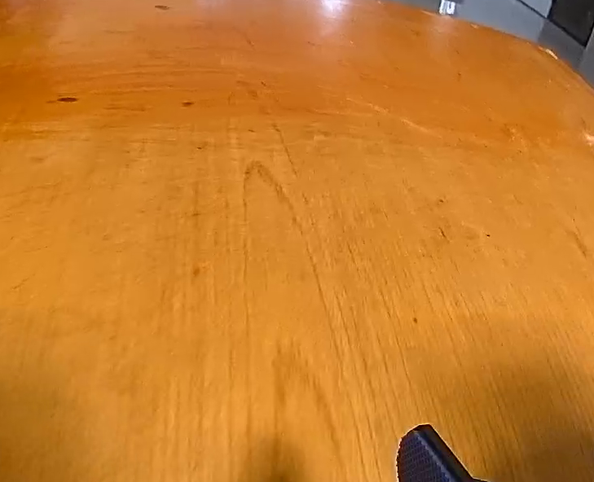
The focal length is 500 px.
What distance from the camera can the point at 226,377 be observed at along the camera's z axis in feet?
0.50

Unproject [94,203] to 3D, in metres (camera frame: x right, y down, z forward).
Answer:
(-0.084, -0.017, 0.198)

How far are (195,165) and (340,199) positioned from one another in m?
0.07

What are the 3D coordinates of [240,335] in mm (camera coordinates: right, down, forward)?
(-19, 32, 167)

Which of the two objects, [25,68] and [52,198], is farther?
[25,68]

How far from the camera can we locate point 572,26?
2.92m

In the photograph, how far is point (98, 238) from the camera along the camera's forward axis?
0.605 feet

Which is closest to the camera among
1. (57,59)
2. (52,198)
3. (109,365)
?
(109,365)

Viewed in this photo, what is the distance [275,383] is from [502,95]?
1.150 ft

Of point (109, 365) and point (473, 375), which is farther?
point (473, 375)

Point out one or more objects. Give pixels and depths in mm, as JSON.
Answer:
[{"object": "bare orange wooden table", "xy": [195, 243], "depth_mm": 194}]

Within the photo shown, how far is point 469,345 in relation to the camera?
18.6 cm

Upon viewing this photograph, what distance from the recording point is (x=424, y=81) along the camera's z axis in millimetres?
371

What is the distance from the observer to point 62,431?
12.6cm

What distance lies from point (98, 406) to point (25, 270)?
0.211 feet

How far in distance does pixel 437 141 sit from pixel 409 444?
236mm

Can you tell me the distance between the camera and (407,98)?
0.34 m

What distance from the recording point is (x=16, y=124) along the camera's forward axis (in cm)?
23.3
